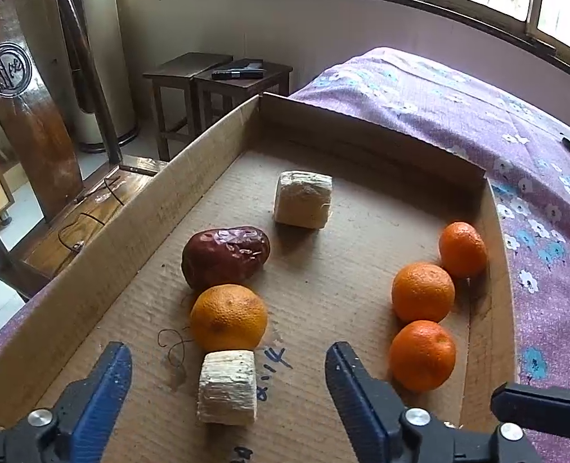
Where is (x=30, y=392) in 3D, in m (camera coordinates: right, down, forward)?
(-0.112, 0.072, 0.111)

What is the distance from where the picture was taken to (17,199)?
1.36 meters

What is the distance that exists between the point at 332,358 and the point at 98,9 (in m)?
1.81

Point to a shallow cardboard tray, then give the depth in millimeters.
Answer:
(140, 208), 174 millimeters

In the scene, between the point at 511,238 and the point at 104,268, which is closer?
the point at 104,268

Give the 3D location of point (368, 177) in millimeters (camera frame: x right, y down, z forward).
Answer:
(68, -44, 273)

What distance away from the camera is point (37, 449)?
0.165 ft

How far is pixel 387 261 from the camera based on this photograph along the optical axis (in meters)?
0.21

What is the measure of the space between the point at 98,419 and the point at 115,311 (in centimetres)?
9.4

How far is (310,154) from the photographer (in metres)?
0.28

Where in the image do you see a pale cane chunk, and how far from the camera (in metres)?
(228, 387), 0.114 metres

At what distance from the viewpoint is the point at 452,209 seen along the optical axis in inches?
10.35

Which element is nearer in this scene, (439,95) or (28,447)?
(28,447)

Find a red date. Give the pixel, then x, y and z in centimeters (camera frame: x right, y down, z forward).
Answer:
(225, 256), at (-2.8, 1.2, 16.0)

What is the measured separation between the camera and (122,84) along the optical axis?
5.232ft

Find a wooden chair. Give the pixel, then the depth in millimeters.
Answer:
(17, 102), 440 millimeters

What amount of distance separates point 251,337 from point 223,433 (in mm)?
44

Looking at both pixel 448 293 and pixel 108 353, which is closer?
pixel 108 353

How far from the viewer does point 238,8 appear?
1.30m

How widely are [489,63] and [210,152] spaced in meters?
1.30

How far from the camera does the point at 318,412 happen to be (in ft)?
0.45
